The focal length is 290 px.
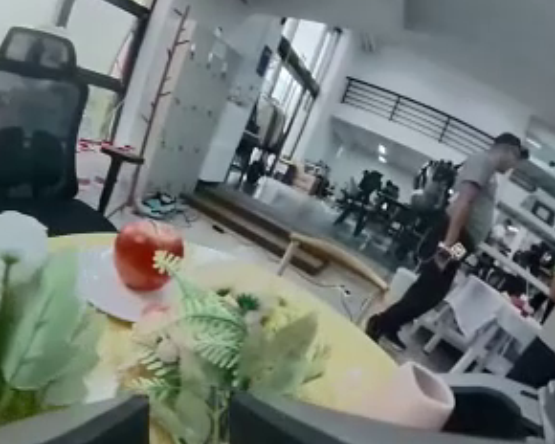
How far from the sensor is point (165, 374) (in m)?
0.162

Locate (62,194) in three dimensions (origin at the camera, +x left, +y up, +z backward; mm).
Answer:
(945, 153, -1057)

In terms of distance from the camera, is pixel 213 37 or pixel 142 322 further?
pixel 213 37

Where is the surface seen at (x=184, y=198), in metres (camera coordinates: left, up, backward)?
(1.097, 0.307, -3.353)

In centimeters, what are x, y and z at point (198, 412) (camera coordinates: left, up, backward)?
(4.3, -11.7, -15.0)

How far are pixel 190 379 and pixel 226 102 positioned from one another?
365.7 centimetres

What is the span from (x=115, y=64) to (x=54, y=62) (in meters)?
2.072

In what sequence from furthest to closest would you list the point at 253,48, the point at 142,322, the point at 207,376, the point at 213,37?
the point at 253,48 → the point at 213,37 → the point at 142,322 → the point at 207,376

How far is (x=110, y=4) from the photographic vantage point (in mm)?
2189

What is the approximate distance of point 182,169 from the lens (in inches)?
124.88

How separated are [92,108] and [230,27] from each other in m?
2.069

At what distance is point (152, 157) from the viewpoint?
2.632 metres

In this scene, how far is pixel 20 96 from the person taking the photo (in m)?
0.834

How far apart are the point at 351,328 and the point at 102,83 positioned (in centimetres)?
324.0

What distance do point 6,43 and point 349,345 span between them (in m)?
1.475

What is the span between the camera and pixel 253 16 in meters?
3.749

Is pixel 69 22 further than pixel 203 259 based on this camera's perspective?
Yes

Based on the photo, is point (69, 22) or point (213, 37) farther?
point (213, 37)

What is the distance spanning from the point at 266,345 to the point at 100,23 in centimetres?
330.7

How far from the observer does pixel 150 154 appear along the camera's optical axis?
2624 mm

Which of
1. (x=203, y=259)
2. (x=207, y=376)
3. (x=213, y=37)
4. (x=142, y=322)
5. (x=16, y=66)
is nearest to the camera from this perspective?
(x=207, y=376)

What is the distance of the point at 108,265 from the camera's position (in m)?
0.297

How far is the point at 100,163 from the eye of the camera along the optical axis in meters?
2.093
